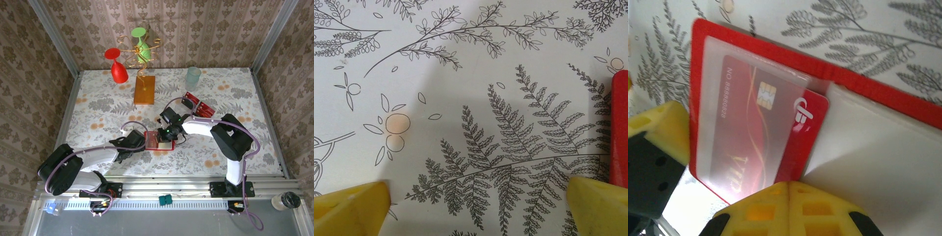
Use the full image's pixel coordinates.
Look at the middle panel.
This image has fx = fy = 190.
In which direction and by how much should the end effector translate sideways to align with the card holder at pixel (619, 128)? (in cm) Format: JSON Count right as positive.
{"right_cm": 6.9}
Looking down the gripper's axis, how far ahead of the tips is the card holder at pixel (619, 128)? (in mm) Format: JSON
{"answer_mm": 11}
